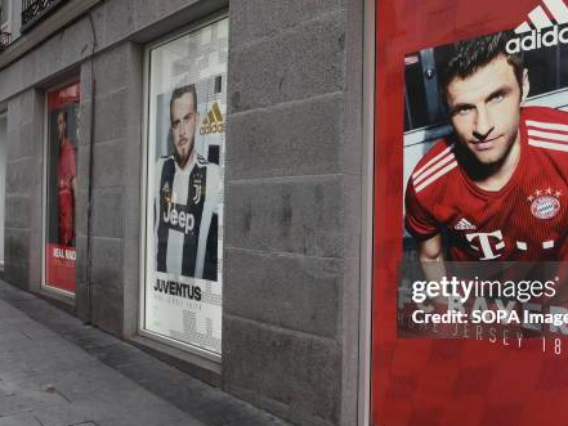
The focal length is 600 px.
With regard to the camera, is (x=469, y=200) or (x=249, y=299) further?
(x=249, y=299)

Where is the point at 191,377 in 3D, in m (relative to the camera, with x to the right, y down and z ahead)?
(-0.86, 1.54, 5.68)

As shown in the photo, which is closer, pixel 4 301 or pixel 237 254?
pixel 237 254

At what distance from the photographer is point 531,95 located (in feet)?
11.1

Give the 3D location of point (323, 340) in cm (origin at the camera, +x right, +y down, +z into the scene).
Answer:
(28, 90, 422)

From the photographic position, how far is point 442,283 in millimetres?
3756

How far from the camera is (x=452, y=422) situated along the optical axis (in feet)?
11.9

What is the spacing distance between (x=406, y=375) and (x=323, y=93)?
2.04m

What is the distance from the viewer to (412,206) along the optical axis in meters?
3.97

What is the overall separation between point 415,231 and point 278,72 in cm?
174

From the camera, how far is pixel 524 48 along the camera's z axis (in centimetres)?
339

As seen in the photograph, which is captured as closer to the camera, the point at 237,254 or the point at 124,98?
the point at 237,254

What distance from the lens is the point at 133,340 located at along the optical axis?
6704mm

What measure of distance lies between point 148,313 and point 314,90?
3.65 m

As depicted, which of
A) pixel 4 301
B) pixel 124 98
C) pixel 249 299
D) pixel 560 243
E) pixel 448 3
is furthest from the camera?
pixel 4 301

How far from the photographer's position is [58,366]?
6.00 m

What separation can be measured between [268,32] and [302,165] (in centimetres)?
120

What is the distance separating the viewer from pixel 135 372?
5.84 metres

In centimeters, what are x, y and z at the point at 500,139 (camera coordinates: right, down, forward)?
(131, -44, 356)

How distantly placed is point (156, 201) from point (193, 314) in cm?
147

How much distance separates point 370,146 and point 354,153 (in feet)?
0.41

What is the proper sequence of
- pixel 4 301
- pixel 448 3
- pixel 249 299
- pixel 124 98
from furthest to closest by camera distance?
pixel 4 301, pixel 124 98, pixel 249 299, pixel 448 3

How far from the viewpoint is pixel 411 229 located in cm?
397
